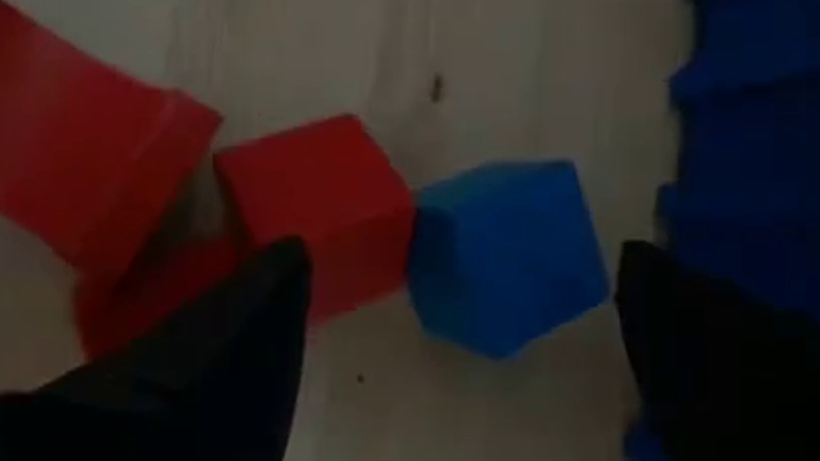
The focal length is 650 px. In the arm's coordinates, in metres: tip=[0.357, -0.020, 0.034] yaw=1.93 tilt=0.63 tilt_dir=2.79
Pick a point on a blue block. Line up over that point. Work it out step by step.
Blue block: at (510, 255)
Spot straight below the gripper: (398, 260)
Error right in the picture ≈ 0.017 m
Error up in the picture ≈ 0.001 m
Picture right, in the arm's axes = (cos(yaw), sin(yaw)) = (cos(1.93), sin(1.93)) = (-0.352, 0.936)
Picture up, in the arm's axes = (-sin(yaw), cos(yaw)) = (-0.936, -0.352)
Move = error right * picture right + error up * picture up = 0.017 * (-0.352, 0.936) + 0.001 * (-0.936, -0.352) = (-0.007, 0.016) m
Goal = tip + move = (0.357, -0.020) + (-0.007, 0.016) = (0.350, -0.004) m
Distance to move = sqrt((-0.007)^2 + 0.016^2) = 0.017 m
Lined up to begin with (within 0.02 m)? 0.017 < 0.02, so yes
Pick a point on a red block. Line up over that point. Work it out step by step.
Red block: at (319, 205)
Spot straight below the gripper: (398, 260)
Error right in the picture ≈ -0.017 m
Error up in the picture ≈ 0.011 m
Picture right, in the arm's axes = (cos(yaw), sin(yaw)) = (cos(1.93), sin(1.93)) = (-0.352, 0.936)
Picture up, in the arm's axes = (-sin(yaw), cos(yaw)) = (-0.936, -0.352)
Move = error right * picture right + error up * picture up = -0.017 * (-0.352, 0.936) + 0.011 * (-0.936, -0.352) = (-0.004, -0.020) m
Goal = tip + move = (0.357, -0.020) + (-0.004, -0.020) = (0.353, -0.040) m
Distance to move = sqrt((-0.004)^2 + (-0.020)^2) = 0.02040 m
Lined up to begin with (within 0.02 m)? 0.02040 >= 0.02, so no
